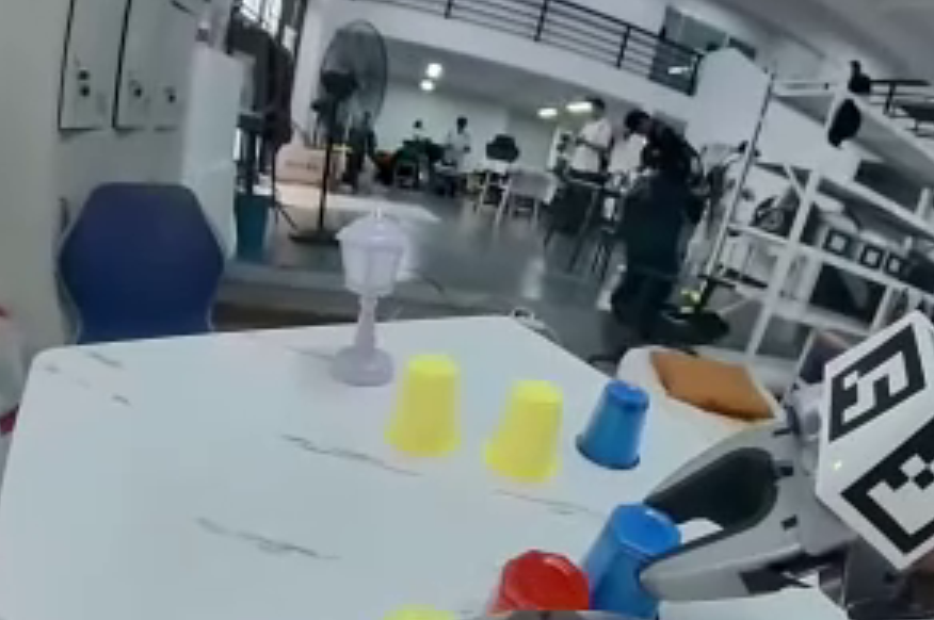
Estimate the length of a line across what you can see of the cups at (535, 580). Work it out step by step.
Physical span ~ 4.6 cm
Endpoints: (496, 582), (585, 578)
Span in pixels = sqrt((585 - 496)**2 + (582 - 578)**2) = 89 px
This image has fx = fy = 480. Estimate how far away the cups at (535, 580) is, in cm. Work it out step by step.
Depth = focal length * physical span / span in pixels = 480 * 4.6 / 89 = 24.8 cm
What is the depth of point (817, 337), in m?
2.23
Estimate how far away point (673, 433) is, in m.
0.61
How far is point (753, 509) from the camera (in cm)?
29.1
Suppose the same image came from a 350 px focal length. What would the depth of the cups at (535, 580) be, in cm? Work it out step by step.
Depth = focal length * physical span / span in pixels = 350 * 4.6 / 89 = 18.1 cm
